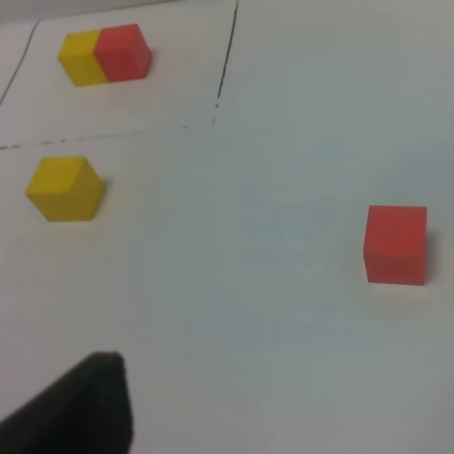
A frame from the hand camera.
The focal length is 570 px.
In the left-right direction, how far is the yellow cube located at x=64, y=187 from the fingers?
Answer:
About 195 millimetres to the left.
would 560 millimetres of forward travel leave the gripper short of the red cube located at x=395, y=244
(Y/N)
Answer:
N
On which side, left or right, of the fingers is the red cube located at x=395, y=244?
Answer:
Going by the photo, right.
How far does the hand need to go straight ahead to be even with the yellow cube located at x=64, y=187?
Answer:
346 millimetres along the approach axis.
